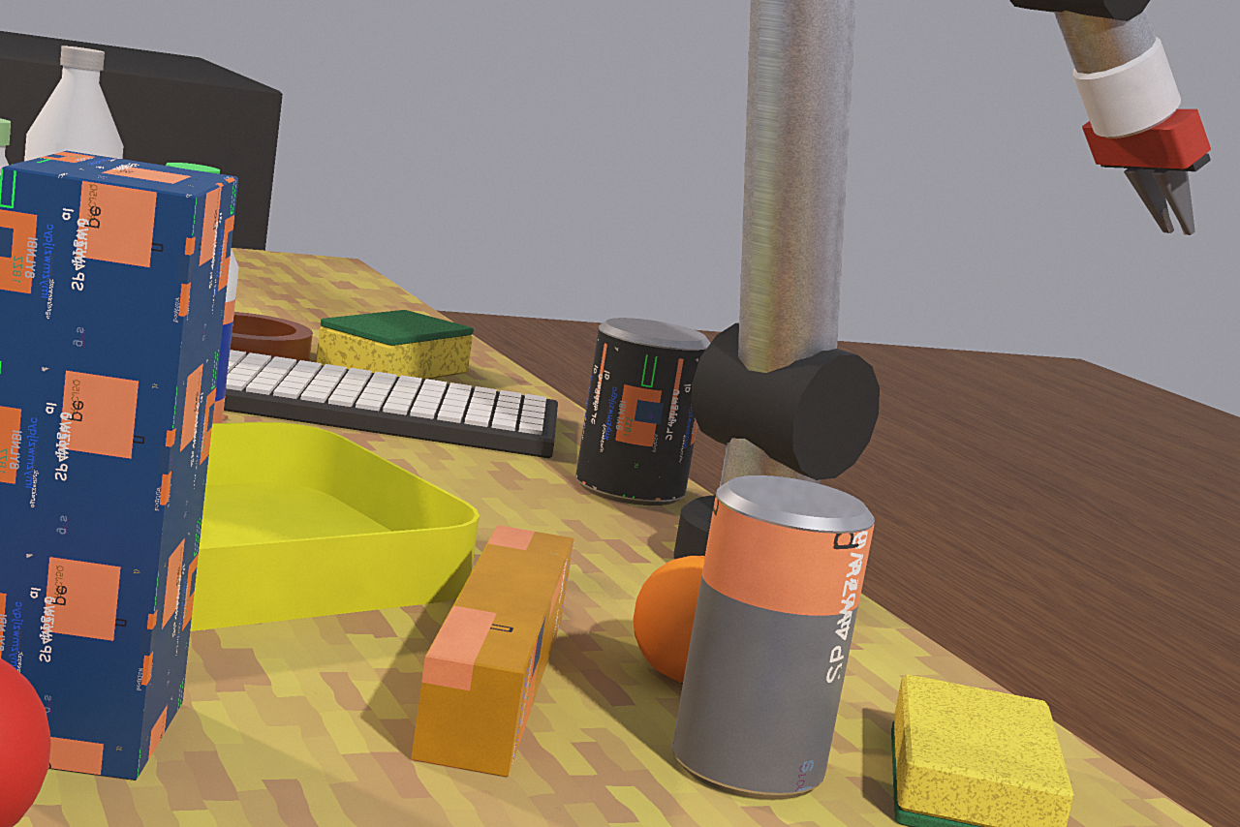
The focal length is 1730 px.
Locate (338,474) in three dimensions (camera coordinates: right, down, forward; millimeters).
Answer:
(-165, 36, 1018)

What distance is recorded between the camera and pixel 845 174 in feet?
3.067

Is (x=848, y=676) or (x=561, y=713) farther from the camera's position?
(x=848, y=676)

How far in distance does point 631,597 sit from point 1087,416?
16.494ft

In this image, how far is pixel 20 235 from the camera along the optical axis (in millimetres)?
597

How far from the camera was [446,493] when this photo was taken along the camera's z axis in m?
0.935

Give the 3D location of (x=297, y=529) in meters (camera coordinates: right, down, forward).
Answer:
(-0.177, 0.064, 0.954)

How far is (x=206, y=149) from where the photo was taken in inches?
100.61

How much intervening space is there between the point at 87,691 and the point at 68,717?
12mm

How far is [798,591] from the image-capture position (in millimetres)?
689

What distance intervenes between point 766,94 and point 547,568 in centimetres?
28.1

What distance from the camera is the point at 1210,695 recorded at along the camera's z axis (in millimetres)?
3161

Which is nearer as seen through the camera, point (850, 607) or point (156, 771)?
point (156, 771)

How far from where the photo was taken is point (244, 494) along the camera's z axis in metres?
1.001

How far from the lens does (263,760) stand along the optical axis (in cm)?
67.6

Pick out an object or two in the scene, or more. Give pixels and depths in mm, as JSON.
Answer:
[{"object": "can", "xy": [640, 412], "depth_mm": 1104}, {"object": "box", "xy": [493, 653], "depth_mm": 700}]

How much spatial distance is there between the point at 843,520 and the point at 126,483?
27.5cm

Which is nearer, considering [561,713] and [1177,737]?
[561,713]
